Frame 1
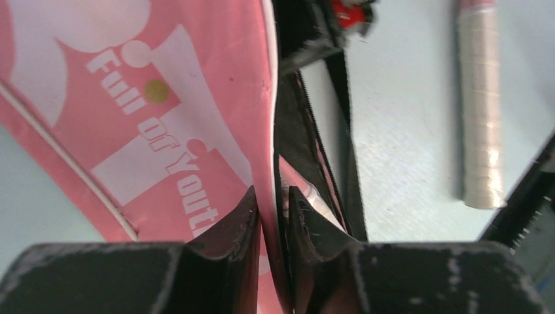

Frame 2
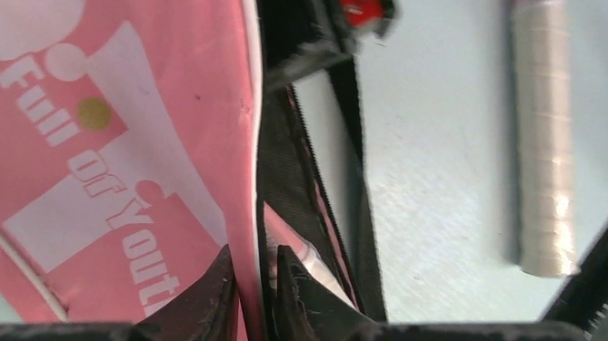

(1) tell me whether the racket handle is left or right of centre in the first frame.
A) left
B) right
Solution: B
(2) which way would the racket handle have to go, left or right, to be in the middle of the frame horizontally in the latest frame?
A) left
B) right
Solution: A
